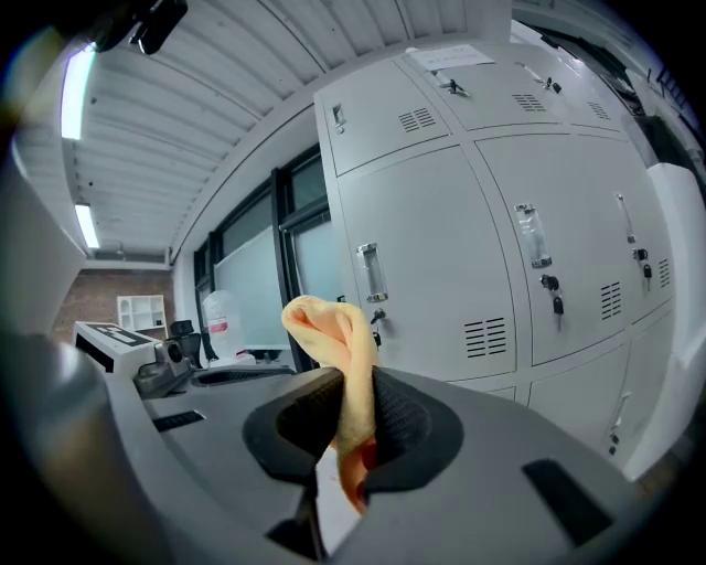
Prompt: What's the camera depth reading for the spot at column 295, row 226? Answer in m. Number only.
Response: 1.386

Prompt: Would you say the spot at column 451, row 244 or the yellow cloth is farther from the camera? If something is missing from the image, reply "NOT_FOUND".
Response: spot at column 451, row 244

